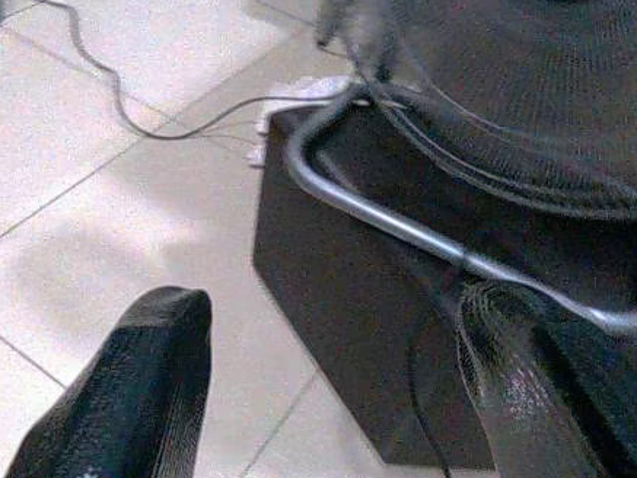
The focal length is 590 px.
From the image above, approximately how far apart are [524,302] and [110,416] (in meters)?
0.060

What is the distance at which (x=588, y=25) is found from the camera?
17.58 inches

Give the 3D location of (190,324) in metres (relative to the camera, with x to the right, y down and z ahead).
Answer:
(-0.018, 0.012, 0.083)

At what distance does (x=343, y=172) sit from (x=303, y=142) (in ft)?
0.202

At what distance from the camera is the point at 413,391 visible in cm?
66.8

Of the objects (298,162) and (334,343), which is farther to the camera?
(334,343)

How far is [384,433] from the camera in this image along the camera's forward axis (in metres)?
0.776

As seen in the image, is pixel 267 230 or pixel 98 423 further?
pixel 267 230

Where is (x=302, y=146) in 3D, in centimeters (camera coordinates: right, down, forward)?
(-2.0, -10.8, 69.2)

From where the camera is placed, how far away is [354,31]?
0.597m

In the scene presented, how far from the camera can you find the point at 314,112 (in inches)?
30.30

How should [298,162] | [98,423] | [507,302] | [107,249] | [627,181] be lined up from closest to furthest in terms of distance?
[98,423]
[507,302]
[627,181]
[298,162]
[107,249]

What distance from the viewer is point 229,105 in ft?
4.160

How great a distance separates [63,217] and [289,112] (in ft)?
1.604

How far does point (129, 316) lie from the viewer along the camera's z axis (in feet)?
0.262

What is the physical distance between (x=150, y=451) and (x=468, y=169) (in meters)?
0.557

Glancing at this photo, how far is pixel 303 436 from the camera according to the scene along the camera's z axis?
0.830 m

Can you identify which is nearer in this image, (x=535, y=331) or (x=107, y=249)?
(x=535, y=331)

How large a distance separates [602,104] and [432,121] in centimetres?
15.4

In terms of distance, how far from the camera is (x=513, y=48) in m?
0.484

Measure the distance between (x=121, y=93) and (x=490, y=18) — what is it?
957 mm

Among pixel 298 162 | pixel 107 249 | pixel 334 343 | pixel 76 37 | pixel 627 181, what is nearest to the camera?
pixel 627 181

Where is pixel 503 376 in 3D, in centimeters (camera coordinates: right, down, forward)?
(2.7, 2.0, 8.7)
